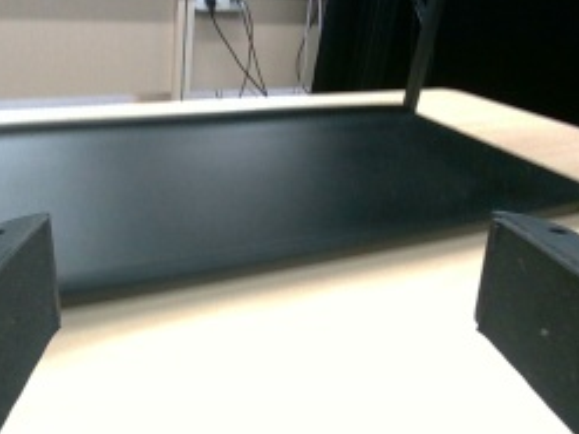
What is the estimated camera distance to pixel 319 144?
0.366m

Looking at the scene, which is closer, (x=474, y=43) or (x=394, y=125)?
(x=394, y=125)

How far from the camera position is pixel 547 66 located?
116.0 centimetres

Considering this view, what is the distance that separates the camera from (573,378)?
0.081m

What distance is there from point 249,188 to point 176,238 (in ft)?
0.222

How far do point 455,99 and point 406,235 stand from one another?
1.355ft

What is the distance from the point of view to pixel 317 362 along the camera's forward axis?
0.597 feet

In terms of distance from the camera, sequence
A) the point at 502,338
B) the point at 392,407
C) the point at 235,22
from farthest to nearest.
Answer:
the point at 235,22 > the point at 392,407 > the point at 502,338

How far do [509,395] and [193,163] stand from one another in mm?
202

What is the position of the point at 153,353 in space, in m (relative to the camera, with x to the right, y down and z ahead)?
(-0.047, 0.047, 0.172)

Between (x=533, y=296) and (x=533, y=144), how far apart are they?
0.436 metres

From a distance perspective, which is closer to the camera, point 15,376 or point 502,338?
point 15,376

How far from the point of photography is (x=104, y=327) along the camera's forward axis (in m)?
0.179

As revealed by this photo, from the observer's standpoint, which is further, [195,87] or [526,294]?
[195,87]

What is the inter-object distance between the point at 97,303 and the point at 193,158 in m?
0.142

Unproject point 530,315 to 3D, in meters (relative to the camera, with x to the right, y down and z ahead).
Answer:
(0.039, 0.016, 0.090)

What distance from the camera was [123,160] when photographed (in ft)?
0.968

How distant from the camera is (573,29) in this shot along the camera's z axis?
1099 mm

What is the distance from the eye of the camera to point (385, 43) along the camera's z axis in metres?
1.467

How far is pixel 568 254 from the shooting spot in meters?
0.084

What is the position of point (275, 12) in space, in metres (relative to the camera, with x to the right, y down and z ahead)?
(-0.051, -0.690, 1.700)

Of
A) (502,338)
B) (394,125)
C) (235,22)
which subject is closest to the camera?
(502,338)

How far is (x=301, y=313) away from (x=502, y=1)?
49.66 inches
